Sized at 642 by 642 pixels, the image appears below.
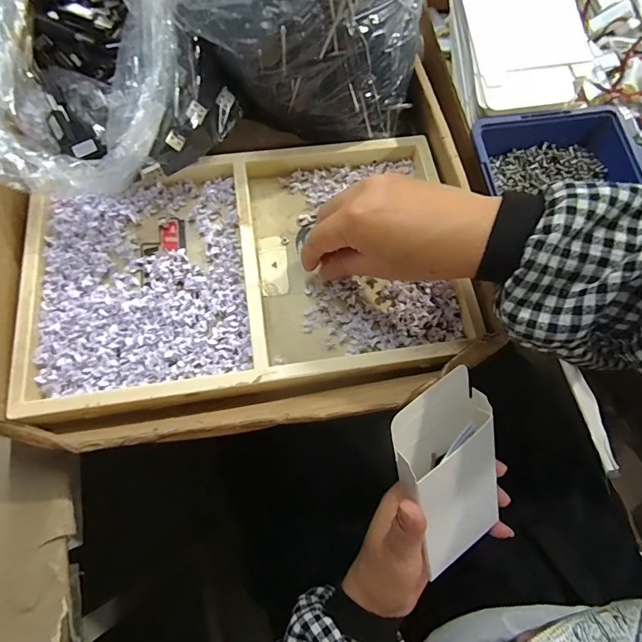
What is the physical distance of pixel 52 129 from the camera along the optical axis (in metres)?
0.34

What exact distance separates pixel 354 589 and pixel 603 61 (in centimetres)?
48.6

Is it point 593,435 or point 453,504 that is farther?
point 593,435

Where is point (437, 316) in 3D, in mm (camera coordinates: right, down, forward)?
(89, -4, 312)

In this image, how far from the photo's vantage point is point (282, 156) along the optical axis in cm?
34.7

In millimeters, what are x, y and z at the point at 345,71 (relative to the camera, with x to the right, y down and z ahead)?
(19, -187, 307)

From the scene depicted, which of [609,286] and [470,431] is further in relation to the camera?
[470,431]

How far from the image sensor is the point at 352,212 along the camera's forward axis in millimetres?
244

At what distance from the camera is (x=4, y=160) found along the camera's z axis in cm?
27.9

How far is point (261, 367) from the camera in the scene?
28.2 centimetres

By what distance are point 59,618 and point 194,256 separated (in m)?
0.25

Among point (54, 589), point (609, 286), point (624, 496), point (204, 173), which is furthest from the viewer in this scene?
point (624, 496)

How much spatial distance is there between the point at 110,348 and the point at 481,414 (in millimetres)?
257

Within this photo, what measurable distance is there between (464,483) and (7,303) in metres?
0.33

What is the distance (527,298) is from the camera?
0.697 ft

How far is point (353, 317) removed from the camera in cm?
31.2

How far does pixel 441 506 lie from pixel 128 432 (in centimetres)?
20.1

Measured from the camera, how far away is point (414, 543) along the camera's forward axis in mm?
245

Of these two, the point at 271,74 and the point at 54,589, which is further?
the point at 271,74

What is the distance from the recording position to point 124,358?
0.948 ft

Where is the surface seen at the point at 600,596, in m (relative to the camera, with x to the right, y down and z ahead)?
(0.248, 0.244, 0.364)

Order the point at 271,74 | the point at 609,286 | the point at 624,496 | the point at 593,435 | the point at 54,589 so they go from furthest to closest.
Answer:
1. the point at 624,496
2. the point at 593,435
3. the point at 271,74
4. the point at 54,589
5. the point at 609,286

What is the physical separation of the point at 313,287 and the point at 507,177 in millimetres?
180
